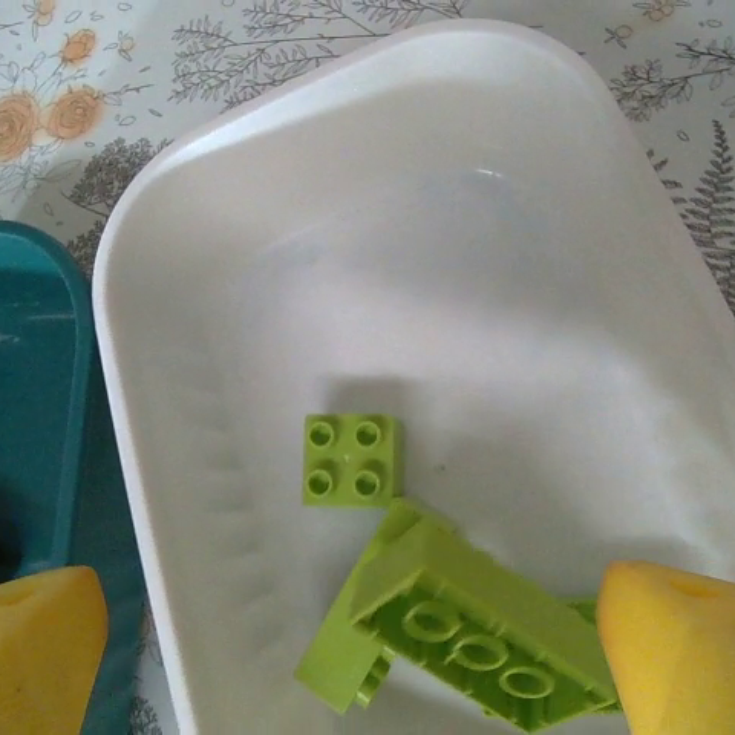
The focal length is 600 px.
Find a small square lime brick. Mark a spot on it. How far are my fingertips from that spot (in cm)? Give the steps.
Where the fingertips would meet: at (351, 594), depth ≈ 9.3 cm
Small square lime brick: at (349, 458), depth ≈ 20.1 cm
Ahead = object depth − fingertip depth = 20.1 − 9.3 = 10.8 cm
Right of the fingertips ≈ 0.1 cm
Down from the fingertips ≈ -0.5 cm
Distance = √(ahead² + right² + down²) = √(10.8² + 0.1² + (-0.5)²) = 10.8 cm
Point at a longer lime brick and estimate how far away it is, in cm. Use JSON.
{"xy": [463, 636], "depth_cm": 15.1}
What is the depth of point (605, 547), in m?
0.193
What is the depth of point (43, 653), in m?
0.077
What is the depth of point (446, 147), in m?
0.217
